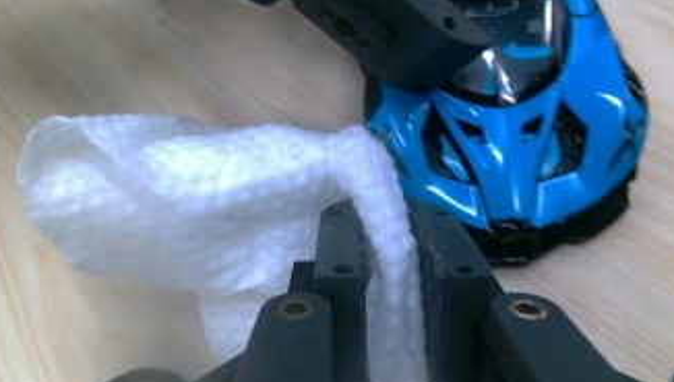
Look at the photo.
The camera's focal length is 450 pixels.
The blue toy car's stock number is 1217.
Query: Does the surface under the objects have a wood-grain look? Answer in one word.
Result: Yes
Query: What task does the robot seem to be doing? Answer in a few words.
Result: Wiping a toy car
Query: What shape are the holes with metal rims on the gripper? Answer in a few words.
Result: Round
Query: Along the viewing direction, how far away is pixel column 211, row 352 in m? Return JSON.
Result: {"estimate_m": 0.098}
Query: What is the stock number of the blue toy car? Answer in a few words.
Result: 1217
